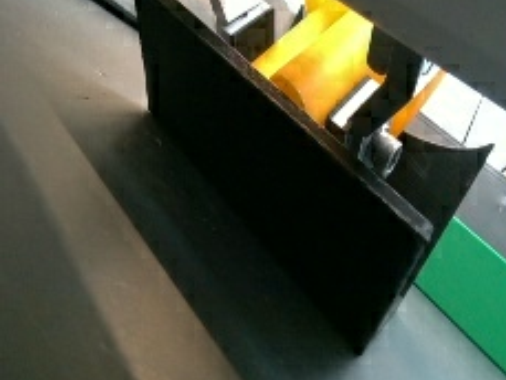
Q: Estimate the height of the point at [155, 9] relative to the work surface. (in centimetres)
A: Its height is 3 cm.
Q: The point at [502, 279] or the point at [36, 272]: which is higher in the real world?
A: The point at [502, 279] is higher.
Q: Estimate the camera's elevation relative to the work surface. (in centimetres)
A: It's 4 cm up.
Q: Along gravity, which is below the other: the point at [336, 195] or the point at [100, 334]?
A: It's the point at [100, 334].
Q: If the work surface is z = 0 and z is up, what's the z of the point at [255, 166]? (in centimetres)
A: It's 2 cm up.
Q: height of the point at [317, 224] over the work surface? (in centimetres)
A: Its height is 2 cm.
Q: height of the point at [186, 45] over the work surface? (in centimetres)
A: Its height is 3 cm.
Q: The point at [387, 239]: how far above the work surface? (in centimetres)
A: It's 3 cm up.
